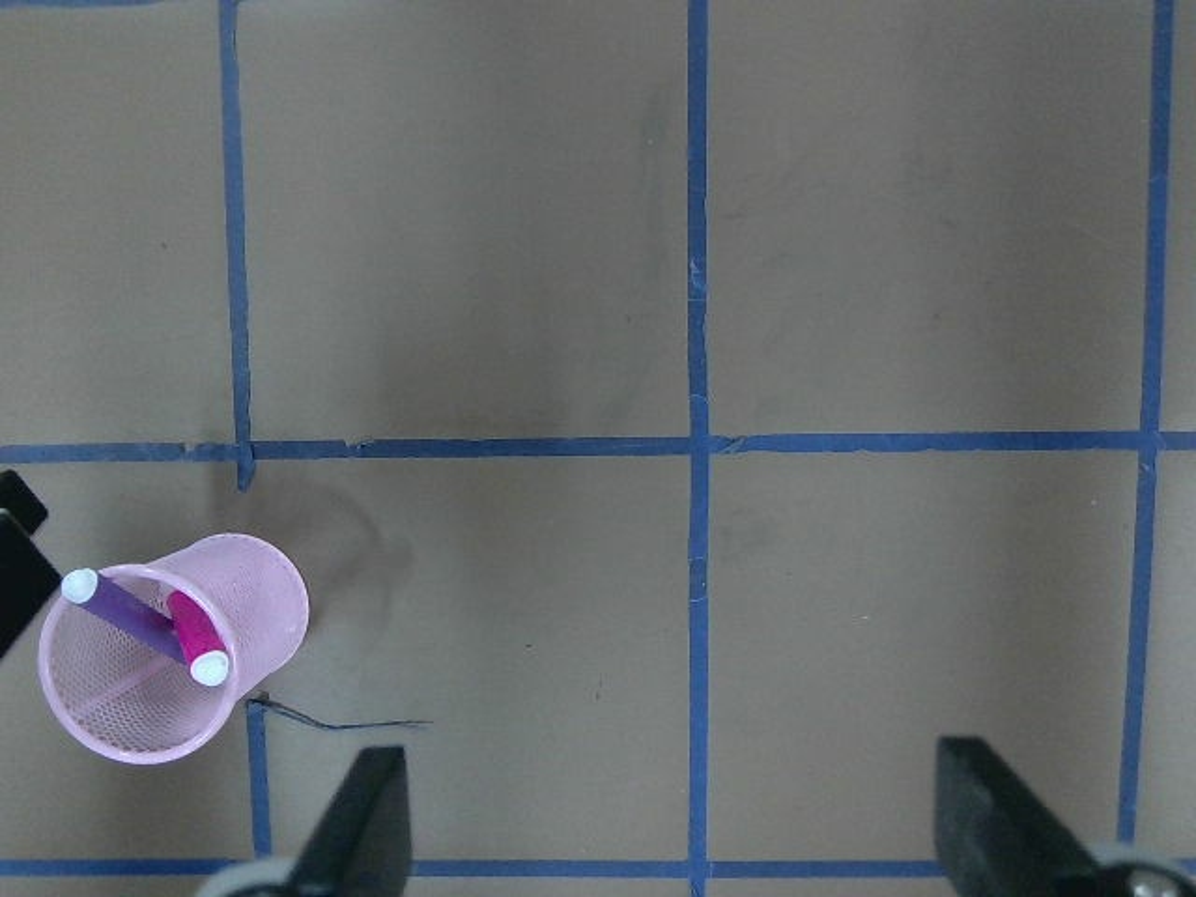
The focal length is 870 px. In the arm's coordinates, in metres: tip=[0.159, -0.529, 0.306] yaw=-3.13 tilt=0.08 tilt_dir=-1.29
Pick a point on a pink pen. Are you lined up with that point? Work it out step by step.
Pink pen: pixel (206, 654)
Where the gripper would land: (639, 537)
Error right in the image: about -0.190 m
Error up in the image: about -0.035 m
Image right, in the arm's axes = (cos(yaw), sin(yaw)) = (cos(-3.13), sin(-3.13)) = (-1.000, -0.012)
Image up, in the arm's axes = (-sin(yaw), cos(yaw)) = (0.012, -1.000)
Move = error right * image right + error up * image up = -0.190 * (-1.000, -0.012) + (-0.035) * (0.012, -1.000) = (0.190, 0.037) m
Target = tip + move = (0.159, -0.529) + (0.190, 0.037) = (0.349, -0.492) m
Length of the move = sqrt(0.190^2 + 0.037^2) = 0.194 m
Lined up (within 0.02 m)? 0.194 >= 0.02, so no
